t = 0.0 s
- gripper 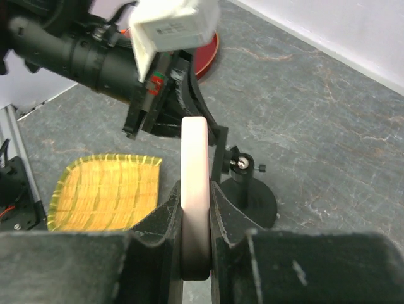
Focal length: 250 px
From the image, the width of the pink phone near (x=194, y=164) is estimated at 1.3 cm.
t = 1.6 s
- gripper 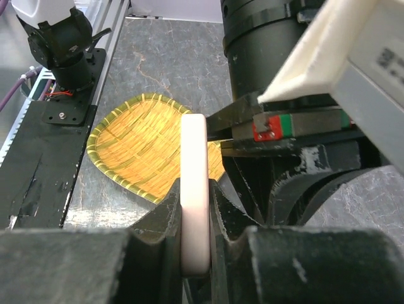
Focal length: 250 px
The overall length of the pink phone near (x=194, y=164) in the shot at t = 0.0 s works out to 7.2 cm.
